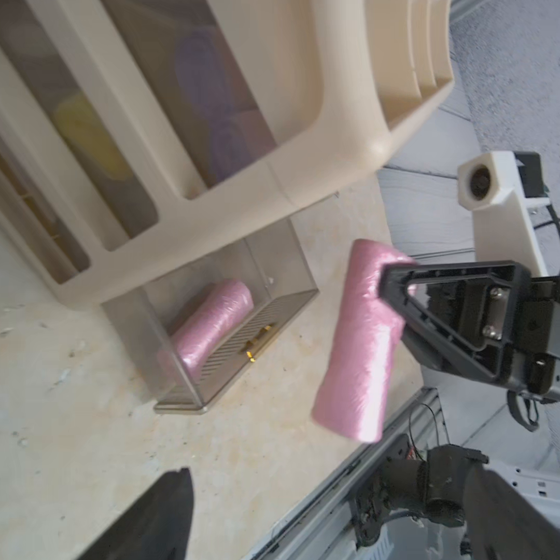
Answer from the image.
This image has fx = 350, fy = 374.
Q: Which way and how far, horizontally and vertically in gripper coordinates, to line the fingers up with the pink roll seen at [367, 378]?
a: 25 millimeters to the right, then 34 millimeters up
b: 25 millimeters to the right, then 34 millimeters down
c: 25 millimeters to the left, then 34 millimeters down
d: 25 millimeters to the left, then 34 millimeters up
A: b: 25 millimeters to the right, then 34 millimeters down
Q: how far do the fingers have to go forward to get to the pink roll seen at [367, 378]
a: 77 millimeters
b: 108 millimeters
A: a: 77 millimeters
